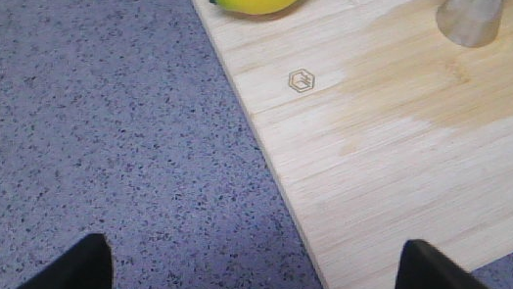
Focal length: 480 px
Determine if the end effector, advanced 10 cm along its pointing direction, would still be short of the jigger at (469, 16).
Yes
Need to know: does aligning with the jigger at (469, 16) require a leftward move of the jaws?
No
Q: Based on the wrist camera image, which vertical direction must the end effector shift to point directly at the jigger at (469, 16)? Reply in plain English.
From the wrist cam's viewpoint, getting the tool on the jigger at (469, 16) means going up.
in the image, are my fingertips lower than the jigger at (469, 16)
Yes.
